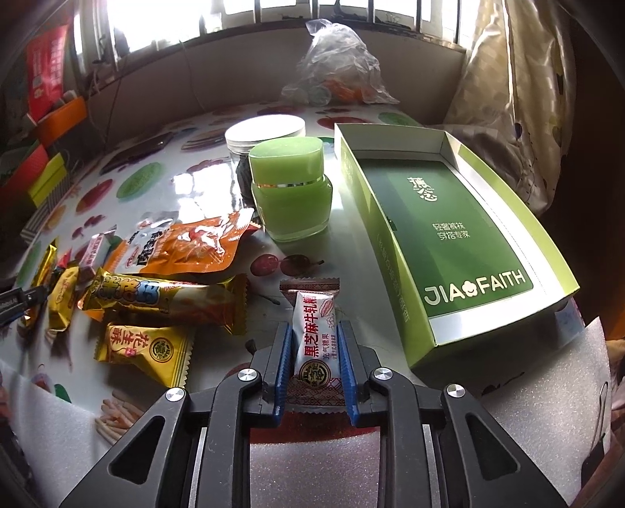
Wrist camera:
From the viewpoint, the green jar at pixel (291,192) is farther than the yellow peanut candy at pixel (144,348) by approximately 3.5 centimetres.
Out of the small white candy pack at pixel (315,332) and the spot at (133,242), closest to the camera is the small white candy pack at pixel (315,332).
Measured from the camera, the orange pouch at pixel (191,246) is 14.1 centimetres away.
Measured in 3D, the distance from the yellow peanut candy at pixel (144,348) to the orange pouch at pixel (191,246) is 7.0 centimetres.
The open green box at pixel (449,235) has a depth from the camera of 16.9 centimetres.
